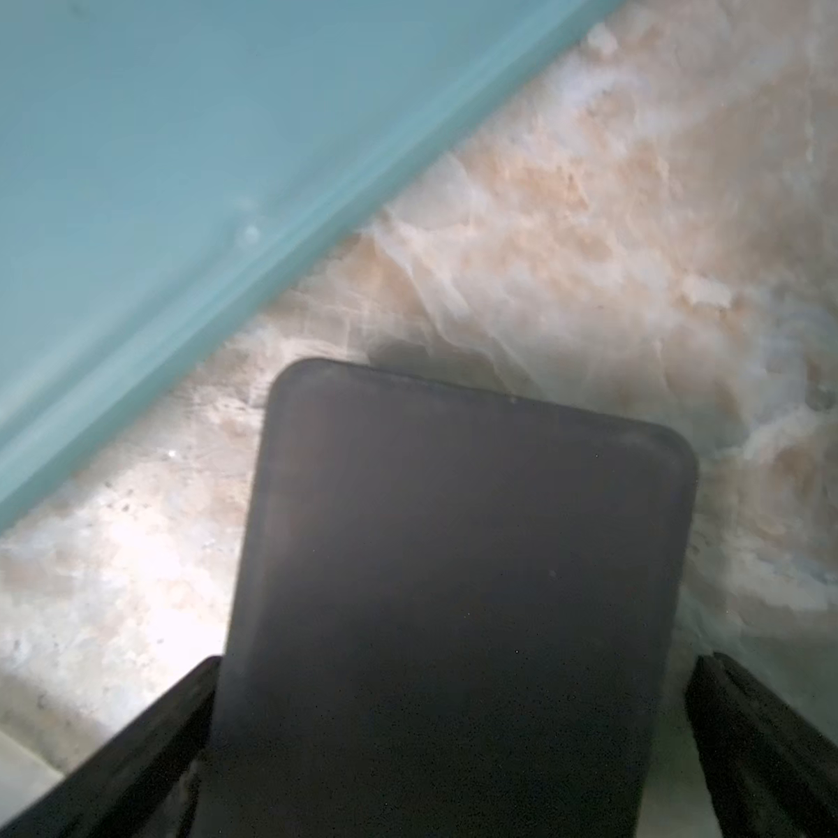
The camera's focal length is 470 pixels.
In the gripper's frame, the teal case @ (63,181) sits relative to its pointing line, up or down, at 85 mm up.
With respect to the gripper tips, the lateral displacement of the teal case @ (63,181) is 72 mm left.
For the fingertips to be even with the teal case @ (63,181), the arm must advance 30 mm.
